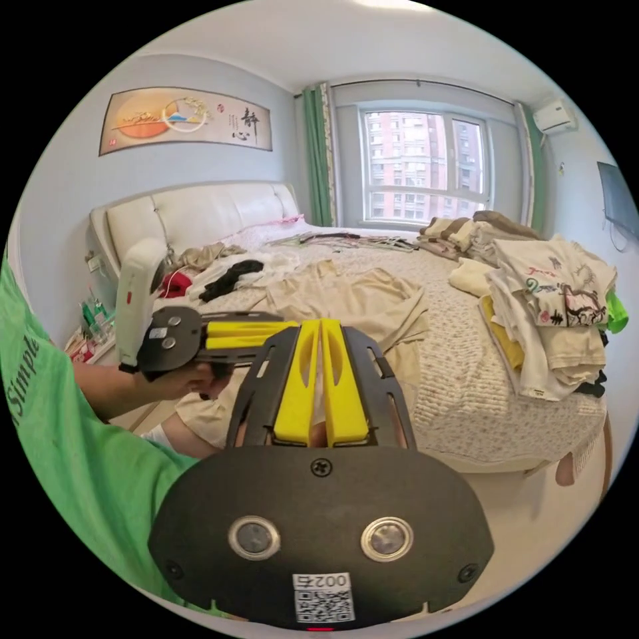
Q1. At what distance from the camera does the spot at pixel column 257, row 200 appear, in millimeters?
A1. 1626 millimeters

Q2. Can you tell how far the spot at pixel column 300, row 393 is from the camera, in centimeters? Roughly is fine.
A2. 7 centimeters

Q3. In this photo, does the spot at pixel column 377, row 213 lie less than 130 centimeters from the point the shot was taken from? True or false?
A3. false

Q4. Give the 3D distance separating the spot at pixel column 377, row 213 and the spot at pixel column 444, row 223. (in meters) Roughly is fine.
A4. 2.00 meters

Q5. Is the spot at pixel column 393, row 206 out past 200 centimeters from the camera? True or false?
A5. true

